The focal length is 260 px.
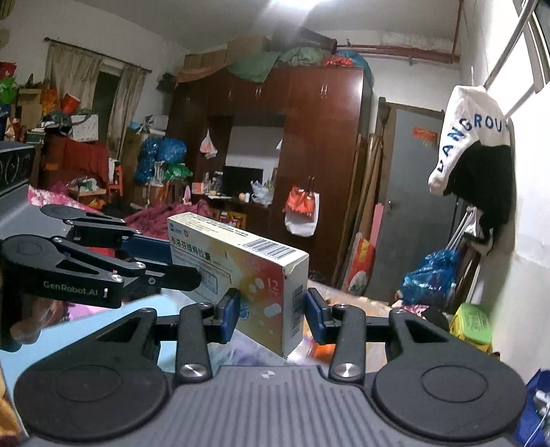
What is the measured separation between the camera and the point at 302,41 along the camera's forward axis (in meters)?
2.453

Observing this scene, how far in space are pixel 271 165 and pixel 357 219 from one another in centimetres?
126.4

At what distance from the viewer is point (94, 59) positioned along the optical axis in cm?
241.3

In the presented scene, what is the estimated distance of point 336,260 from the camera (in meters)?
2.411

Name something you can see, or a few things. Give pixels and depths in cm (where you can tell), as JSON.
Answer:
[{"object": "blue tabletop", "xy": [170, 306]}, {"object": "brown wardrobe", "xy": [310, 172], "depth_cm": 249.5}]

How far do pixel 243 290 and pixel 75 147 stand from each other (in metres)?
3.171

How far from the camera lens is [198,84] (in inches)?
122.26

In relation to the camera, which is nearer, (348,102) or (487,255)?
(487,255)

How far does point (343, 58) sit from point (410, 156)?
1.197 metres

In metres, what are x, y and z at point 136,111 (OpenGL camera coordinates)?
(-2.045, 1.687, -3.262)

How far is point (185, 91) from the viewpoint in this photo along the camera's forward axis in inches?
126.93

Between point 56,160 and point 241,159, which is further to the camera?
point 241,159

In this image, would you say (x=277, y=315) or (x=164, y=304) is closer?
(x=277, y=315)

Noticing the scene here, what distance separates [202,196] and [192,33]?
2594 millimetres

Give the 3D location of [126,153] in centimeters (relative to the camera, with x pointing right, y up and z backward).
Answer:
(-209.3, 101.3, -319.9)

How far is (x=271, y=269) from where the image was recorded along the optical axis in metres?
0.123

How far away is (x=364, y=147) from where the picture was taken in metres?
2.490

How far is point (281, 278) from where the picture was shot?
4.71 inches
